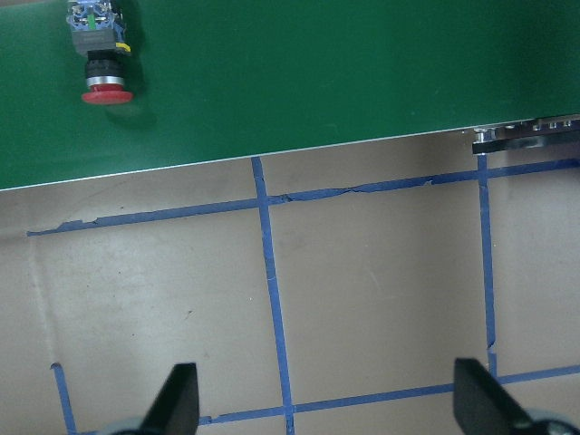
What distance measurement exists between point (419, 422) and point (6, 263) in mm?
494

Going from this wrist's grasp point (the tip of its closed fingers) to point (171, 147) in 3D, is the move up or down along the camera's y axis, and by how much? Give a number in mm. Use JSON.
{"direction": "up", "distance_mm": 118}

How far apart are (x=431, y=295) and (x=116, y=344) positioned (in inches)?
13.95

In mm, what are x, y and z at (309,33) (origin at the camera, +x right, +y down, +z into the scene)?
(15, -157, 358)

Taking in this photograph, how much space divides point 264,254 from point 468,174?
0.776 ft

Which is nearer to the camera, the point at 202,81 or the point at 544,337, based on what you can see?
the point at 202,81

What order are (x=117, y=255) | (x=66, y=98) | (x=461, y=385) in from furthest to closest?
(x=117, y=255) → (x=66, y=98) → (x=461, y=385)

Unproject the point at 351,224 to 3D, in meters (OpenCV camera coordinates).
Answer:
(0.064, 0.007, 0.456)

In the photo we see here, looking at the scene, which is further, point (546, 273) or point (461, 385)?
point (546, 273)

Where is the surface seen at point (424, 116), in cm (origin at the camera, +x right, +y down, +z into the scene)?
(11.6, -8.8, 36.8)

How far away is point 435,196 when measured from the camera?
0.46m

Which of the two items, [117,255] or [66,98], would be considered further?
[117,255]

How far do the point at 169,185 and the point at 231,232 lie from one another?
0.08 meters

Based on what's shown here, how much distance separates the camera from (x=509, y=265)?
0.47 meters

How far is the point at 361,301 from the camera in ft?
1.54

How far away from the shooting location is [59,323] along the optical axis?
1.510 ft

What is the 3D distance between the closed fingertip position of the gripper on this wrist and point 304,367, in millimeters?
337

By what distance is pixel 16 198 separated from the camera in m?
0.44

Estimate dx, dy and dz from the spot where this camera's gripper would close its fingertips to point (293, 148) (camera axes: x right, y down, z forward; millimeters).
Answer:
(-11, -118, 206)

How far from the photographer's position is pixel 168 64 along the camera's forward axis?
1.171 feet

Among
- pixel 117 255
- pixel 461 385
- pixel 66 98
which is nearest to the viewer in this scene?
pixel 461 385

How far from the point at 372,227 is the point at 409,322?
117mm

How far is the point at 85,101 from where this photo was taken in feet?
1.18

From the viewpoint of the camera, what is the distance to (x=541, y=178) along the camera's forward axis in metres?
0.46

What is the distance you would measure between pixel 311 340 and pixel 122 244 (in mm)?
231

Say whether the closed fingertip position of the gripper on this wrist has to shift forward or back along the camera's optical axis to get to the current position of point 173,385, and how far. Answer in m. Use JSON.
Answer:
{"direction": "back", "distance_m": 0.033}

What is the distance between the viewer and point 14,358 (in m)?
0.46
